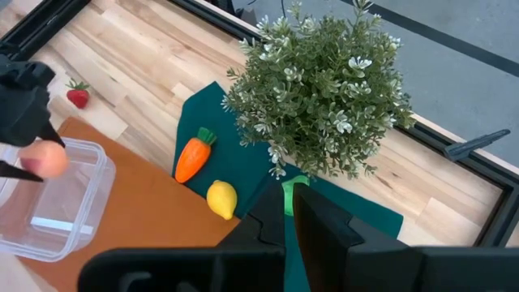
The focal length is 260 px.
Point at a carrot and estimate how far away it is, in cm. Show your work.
Pixel: (191, 156)
Edges: (177, 181), (211, 131)
Size in pixels = sqrt((211 - 177)^2 + (181 - 131)^2) = 60 px
Actual size: about 9.2 cm
Distance = focal length * actual size / size in pixels = 260 * 9.2 / 60 = 39.9 cm
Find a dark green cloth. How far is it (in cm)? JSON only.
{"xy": [215, 109], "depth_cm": 44.9}
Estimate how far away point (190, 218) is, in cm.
39.7
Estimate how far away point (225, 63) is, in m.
0.489
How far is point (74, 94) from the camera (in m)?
0.479
